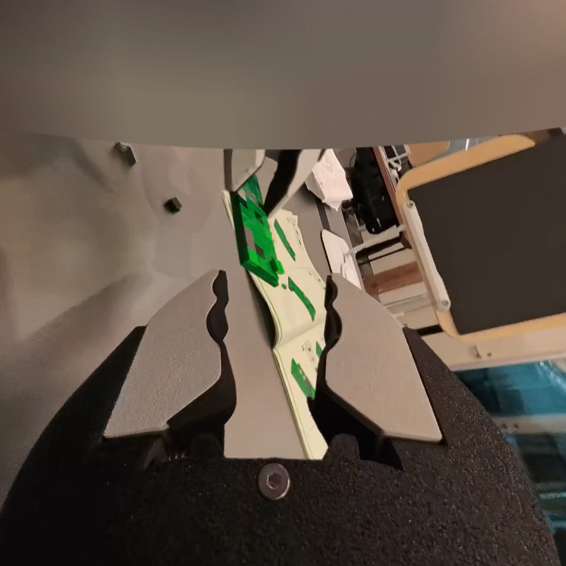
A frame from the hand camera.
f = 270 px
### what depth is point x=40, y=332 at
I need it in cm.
That's 13.9 centimetres.

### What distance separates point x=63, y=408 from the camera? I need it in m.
The camera is 0.063 metres from point x=63, y=408.

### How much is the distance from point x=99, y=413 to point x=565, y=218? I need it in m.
approx 0.656 metres

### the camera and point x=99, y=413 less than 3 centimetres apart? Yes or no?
no

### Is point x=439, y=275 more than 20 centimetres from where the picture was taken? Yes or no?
yes

